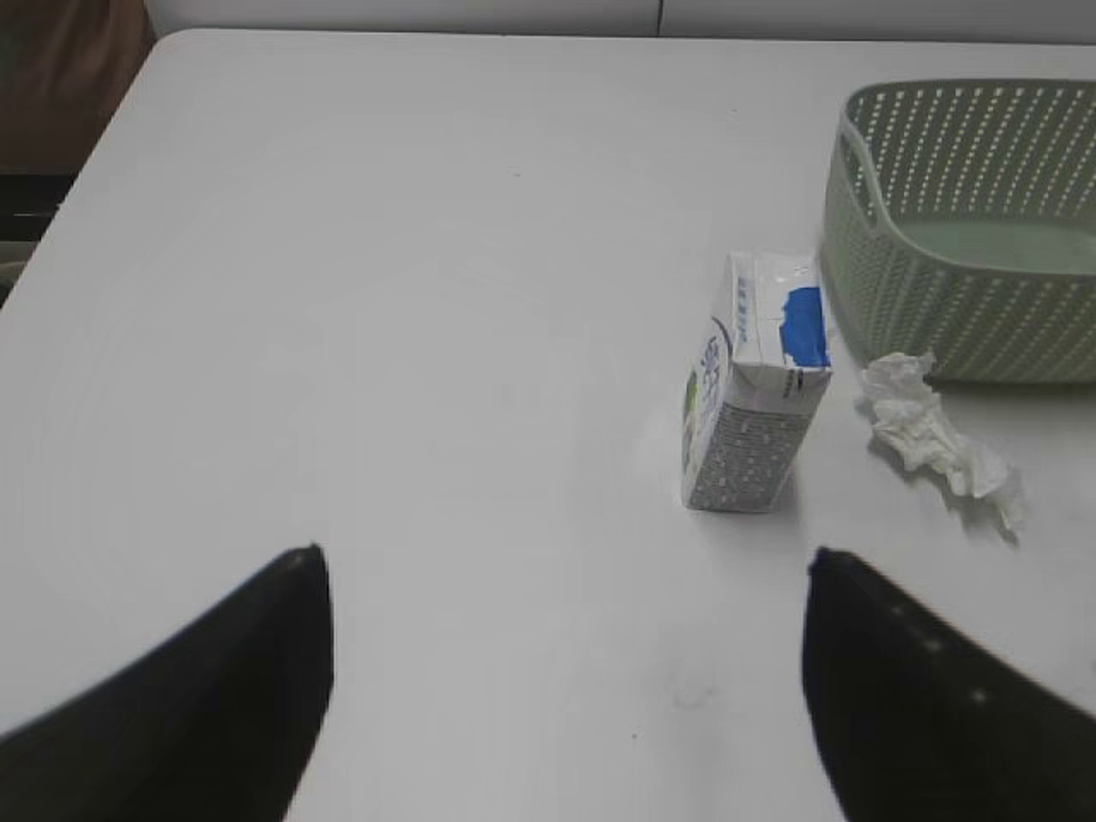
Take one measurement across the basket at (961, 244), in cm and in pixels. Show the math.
Physical size ≈ 16.6 cm
Edges: (959, 81), (959, 379)
Size in the image = 379 - 81 = 298 px
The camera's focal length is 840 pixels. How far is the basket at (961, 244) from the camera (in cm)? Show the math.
Depth = focal length * physical size / size in the image = 840 * 16.6 / 298 = 46.8 cm
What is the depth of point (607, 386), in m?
0.44
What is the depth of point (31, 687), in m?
0.34
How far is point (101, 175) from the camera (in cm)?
54.4
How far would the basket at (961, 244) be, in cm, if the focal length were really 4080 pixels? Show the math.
Depth = focal length * physical size / size in the image = 4080 * 16.6 / 298 = 227.3 cm
